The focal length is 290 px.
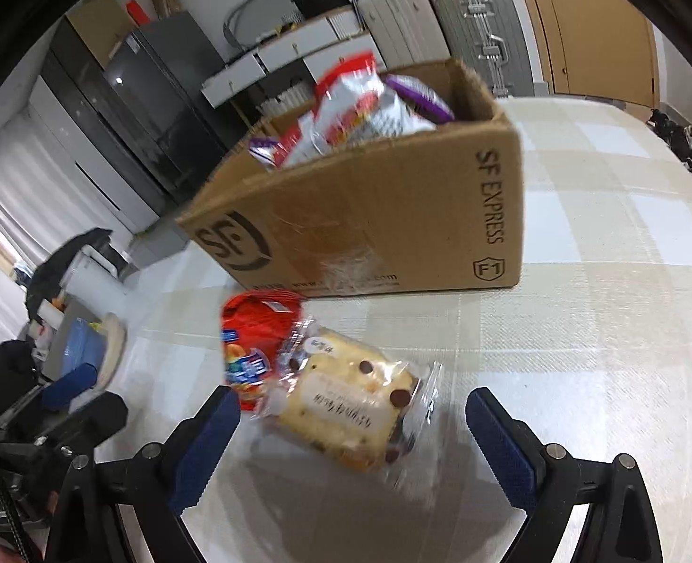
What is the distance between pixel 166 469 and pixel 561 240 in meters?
0.234

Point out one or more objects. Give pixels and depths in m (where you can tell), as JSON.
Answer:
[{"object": "red chip bag", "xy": [257, 348], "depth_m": 0.153}, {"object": "cardboard box", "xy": [368, 211], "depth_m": 0.128}, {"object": "checked table", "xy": [599, 362], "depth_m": 0.104}, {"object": "clear-wrapped cake", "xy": [344, 405]}]

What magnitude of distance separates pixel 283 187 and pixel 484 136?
89mm

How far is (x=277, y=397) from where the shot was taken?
0.143m

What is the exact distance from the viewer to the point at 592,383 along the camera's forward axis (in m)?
0.101

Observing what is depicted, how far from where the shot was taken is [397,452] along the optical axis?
12.4 centimetres

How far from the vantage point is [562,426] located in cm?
9.7

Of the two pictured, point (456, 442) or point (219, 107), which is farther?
point (219, 107)

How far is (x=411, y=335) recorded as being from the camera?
0.166 m

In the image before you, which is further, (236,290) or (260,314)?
(236,290)

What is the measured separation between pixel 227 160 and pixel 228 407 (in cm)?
19.9

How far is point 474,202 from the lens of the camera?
4.25 inches

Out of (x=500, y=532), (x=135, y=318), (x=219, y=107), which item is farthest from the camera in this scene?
(x=219, y=107)

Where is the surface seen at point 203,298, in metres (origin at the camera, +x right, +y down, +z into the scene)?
(-0.163, 0.016, 0.303)

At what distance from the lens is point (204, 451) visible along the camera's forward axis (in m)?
0.070

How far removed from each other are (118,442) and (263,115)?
1.661 metres

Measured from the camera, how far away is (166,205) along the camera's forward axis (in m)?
2.219

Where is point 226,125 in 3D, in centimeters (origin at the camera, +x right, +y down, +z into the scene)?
(-74.0, -98.3, 151.2)
